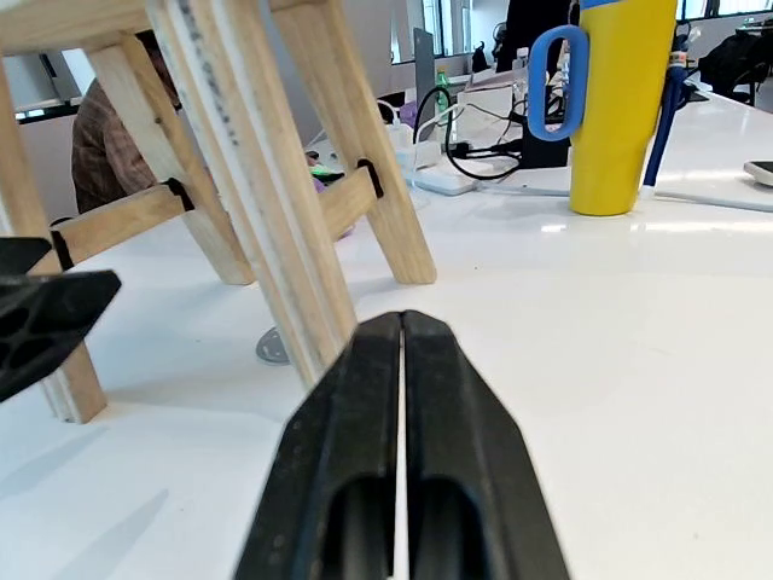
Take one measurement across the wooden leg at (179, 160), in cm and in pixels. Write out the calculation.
True size ≈ 4.0 cm
Edges: (154, 174), (195, 153)
Size in pixels = √((195 − 154)² + (174 − 153)²) = 46 px
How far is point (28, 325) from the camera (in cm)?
11.5
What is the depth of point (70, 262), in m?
0.216
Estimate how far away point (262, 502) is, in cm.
5.6
